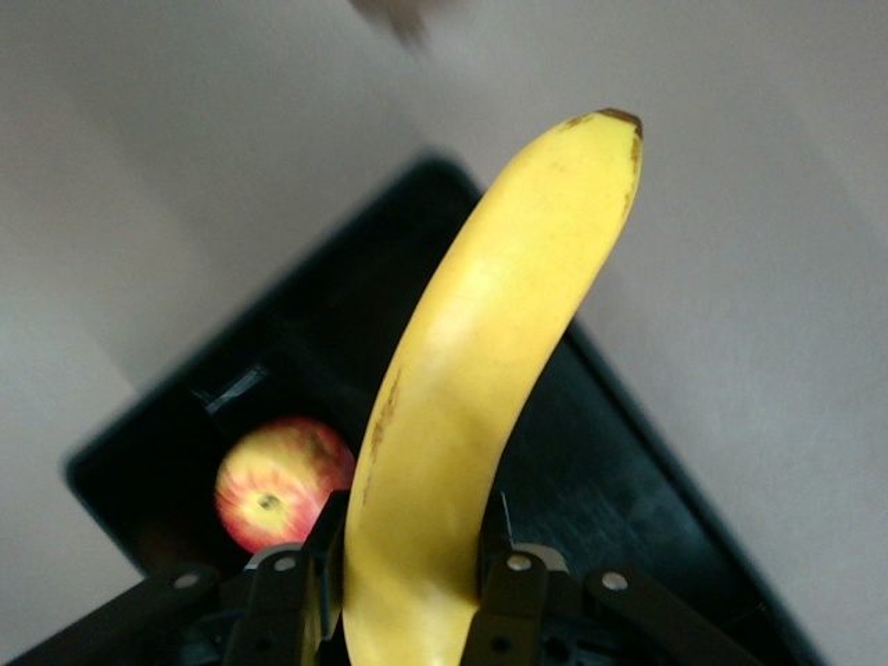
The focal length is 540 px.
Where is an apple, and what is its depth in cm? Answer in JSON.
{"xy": [282, 483], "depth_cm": 27.5}
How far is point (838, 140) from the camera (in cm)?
26.3
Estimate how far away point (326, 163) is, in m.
0.304
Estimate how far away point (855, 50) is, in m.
0.255
